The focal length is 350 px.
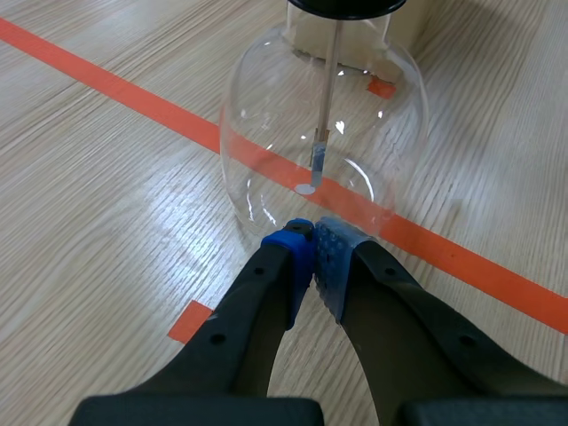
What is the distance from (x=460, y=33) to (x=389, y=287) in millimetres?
312

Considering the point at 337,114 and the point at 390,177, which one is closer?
the point at 390,177

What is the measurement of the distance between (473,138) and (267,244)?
191 millimetres

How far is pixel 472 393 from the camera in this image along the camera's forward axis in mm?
66

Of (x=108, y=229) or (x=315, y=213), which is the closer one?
(x=108, y=229)

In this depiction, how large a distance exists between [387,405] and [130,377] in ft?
0.366

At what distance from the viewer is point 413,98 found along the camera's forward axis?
259 mm

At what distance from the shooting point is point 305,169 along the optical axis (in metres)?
0.239

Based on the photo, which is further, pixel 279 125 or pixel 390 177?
pixel 279 125

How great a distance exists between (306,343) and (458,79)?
0.240 metres

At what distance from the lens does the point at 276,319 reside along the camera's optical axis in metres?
0.107

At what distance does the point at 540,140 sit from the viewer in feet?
0.789

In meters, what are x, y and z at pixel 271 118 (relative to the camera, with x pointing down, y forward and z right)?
(-0.070, 0.242, -0.011)

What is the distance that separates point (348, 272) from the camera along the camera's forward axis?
0.117m

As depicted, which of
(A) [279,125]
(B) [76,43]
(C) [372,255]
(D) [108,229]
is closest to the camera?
(C) [372,255]

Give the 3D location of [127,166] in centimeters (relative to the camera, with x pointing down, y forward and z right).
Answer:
(-3.3, 21.4, -9.8)

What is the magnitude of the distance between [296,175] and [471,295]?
12.6 centimetres

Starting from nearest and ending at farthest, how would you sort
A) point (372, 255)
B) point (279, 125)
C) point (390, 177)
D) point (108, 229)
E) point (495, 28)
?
point (372, 255) < point (108, 229) < point (390, 177) < point (279, 125) < point (495, 28)

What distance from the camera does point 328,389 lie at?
5.98 inches

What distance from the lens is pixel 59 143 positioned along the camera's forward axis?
0.222m

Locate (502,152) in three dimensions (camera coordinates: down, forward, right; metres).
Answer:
(-0.046, 0.233, 0.146)

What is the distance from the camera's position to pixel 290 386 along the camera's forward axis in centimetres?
15.2

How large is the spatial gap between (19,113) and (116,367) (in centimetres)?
19.3
